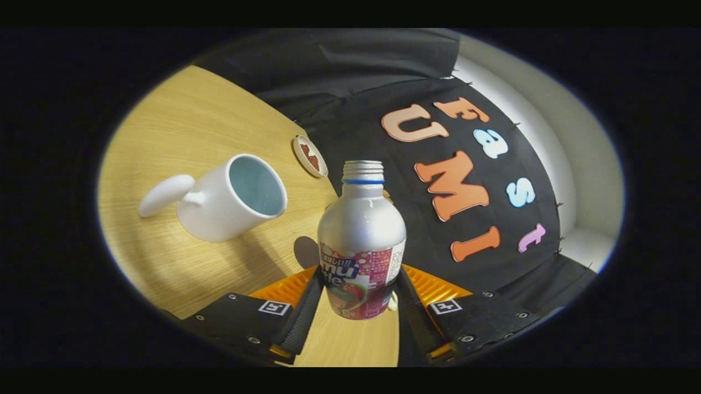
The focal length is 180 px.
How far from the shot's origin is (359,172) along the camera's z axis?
114 millimetres

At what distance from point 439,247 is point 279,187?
2.525 feet

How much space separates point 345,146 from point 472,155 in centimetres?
66.2

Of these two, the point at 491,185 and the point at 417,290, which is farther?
the point at 491,185

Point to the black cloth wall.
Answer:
[416, 70]

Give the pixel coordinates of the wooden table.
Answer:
[179, 125]

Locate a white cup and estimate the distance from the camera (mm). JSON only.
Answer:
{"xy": [230, 198], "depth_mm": 114}

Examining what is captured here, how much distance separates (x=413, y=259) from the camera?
73.9 cm

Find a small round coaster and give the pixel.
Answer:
(310, 157)

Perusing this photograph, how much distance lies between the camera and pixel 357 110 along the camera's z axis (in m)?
0.894

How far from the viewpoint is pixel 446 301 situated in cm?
6.9

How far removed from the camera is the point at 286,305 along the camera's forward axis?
7.2 cm

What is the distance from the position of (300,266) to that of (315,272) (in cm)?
21.5

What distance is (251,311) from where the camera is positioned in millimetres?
58

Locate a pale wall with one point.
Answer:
(577,165)

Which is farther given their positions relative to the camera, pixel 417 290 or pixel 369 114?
pixel 369 114

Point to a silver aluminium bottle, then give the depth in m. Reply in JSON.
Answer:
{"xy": [361, 231], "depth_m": 0.106}

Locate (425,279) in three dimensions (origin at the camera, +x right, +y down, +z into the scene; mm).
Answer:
(55, 69, 108)

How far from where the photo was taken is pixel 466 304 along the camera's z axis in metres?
0.060

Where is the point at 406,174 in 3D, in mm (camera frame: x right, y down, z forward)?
(259, -122, 798)

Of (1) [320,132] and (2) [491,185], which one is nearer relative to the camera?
(2) [491,185]

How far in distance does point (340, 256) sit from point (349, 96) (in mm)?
1040

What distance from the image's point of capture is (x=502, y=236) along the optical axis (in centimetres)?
61.8
